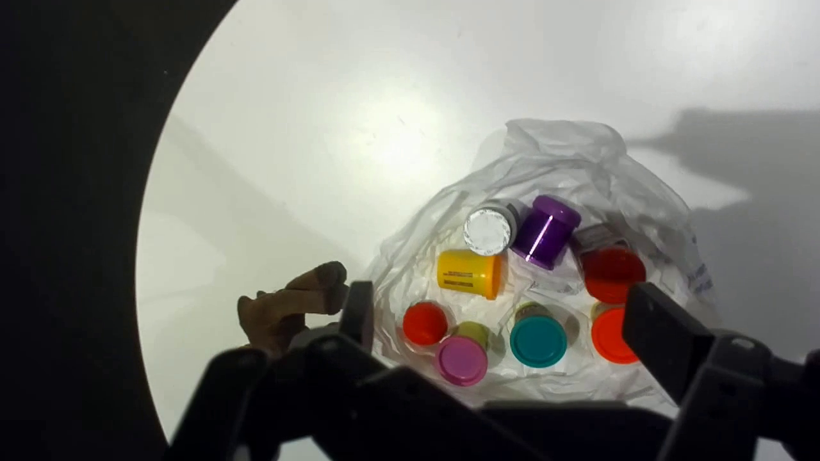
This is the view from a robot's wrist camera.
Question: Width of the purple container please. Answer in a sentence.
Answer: The purple container is approximately 0.043 m in width.

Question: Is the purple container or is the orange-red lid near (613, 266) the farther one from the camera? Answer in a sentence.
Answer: Between the orange-red lid near (613, 266) and the purple container, the one that lies farther from the camera is the purple container.

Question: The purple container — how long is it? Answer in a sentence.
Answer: Judging from the image, the purple container is about 0.061 m long.

